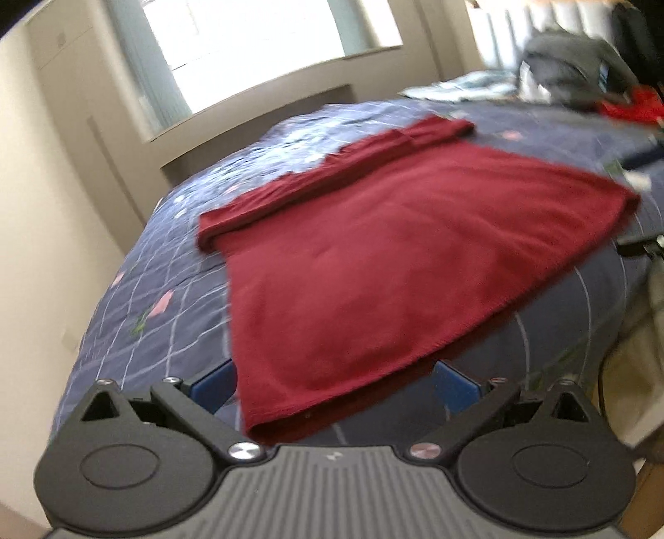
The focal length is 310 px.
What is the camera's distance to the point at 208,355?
230 millimetres

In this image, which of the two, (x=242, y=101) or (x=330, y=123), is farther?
(x=242, y=101)

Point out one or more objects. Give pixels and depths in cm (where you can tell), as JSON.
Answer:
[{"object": "navy quilt", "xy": [174, 291], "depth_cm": 35.3}, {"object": "dark red garment", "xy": [390, 248], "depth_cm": 24.0}, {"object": "bright window", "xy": [257, 42]}]

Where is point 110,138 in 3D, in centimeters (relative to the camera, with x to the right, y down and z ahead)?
(-141.6, -94.0, 137.4)

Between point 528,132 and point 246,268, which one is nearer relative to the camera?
point 246,268

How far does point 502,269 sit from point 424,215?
0.094 metres

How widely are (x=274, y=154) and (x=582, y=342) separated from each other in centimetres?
93.2

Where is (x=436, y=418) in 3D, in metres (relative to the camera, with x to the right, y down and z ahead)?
(0.054, 0.070, 0.150)

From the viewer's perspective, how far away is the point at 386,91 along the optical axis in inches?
71.10

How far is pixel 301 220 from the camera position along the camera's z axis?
0.356 meters

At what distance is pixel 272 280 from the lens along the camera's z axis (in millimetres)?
269

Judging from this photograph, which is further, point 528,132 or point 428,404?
point 528,132

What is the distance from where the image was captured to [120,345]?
0.307 metres

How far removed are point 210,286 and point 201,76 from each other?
2.440 m

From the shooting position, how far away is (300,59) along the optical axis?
77.92 inches

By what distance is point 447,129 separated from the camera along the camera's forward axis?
0.424m

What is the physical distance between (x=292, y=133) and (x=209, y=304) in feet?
3.377

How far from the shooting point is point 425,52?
5.571ft
